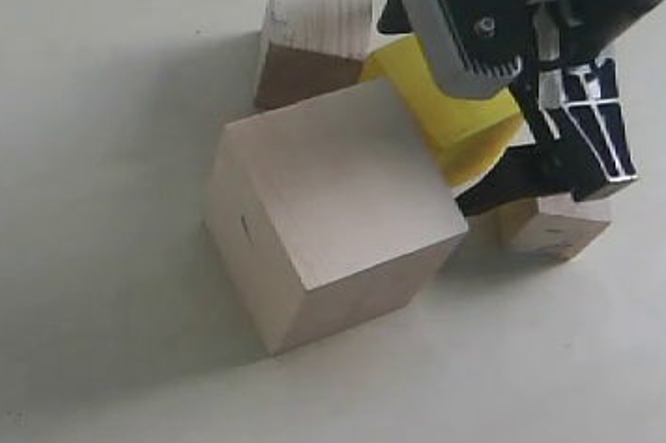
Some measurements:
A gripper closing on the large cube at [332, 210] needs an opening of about 10.7 cm.
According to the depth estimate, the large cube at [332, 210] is 37.4 cm from the camera.
